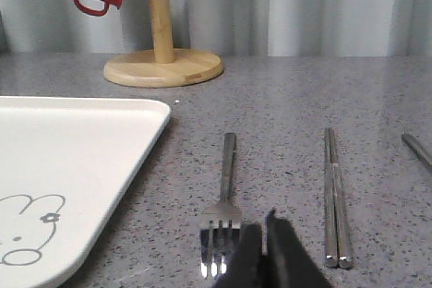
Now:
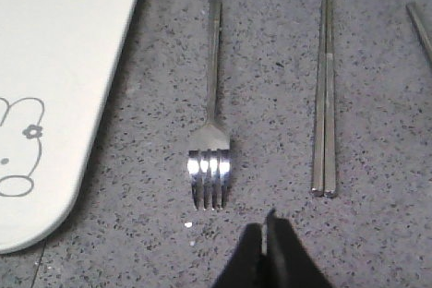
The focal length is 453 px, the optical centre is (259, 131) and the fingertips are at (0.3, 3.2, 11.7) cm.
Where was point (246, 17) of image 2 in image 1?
[257, 144]
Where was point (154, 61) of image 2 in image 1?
[172, 171]
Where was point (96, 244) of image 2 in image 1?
out of view
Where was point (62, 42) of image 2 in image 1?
[90, 160]
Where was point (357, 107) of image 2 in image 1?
[366, 201]
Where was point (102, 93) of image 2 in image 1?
[120, 189]
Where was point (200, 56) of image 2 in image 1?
[215, 168]
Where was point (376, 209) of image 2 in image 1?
[396, 278]
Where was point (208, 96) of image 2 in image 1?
[221, 191]
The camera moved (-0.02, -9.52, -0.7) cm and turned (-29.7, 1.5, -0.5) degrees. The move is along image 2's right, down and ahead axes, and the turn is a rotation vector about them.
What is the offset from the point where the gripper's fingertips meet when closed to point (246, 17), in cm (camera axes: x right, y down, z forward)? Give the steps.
In image 1: (257, 144)
Lens distortion: small
With the camera's turn undone = (257, 144) rotated by (29.7, -1.5, 0.5) degrees = (245, -111)
Parallax in y = -111 - 17 = -128 px
Pixels from centre = -111 - 131 = -242 px
Depth = (focal length × move down - pixels from centre × move ahead) / parallax = (453 × (-9.52) - (-242) × (-0.7)) / (-128) = (-4312.56 - 169.4) / (-128) = -4481.96 / (-128) = 35.0 cm
Right of the camera = (x - centre x) × depth / focal length = (246 - 259) × 35.0 / 453 = -1.0 cm
Down from the camera = (y - centre y) × depth / focal length = (17 - 131) × 35.0 / 453 = -8.8 cm
From the fingertips = (right, down, depth) - fingertips = (-1.0, -8.8, 35.0) - (0.3, 3.2, 11.7) = (-1.3, -12.0, 23.3) cm
Between the fingers? no
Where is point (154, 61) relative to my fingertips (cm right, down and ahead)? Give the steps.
In image 1: (172, 171)
Lens distortion: small
With the camera's turn undone = (172, 171) rotated by (29.7, -1.5, 0.5) degrees = (151, -78)
Parallax in y = -78 - 61 = -139 px
Pixels from centre = -78 - 131 = -209 px
Depth = (focal length × move down - pixels from centre × move ahead) / parallax = (453 × (-9.52) - (-209) × (-0.7)) / (-139) = (-4312.56 - 146.3) / (-139) = -4458.86 / (-139) = 32.1 cm
Right of the camera = (x - centre x) × depth / focal length = (154 - 259) × 32.1 / 453 = -7.4 cm
Down from the camera = (y - centre y) × depth / focal length = (61 - 131) × 32.1 / 453 = -5.0 cm
From the fingertips = (right, down, depth) - fingertips = (-7.4, -5.0, 32.1) - (0.3, 3.2, 11.7) = (-7.7, -8.2, 20.4) cm
Between the fingers? no
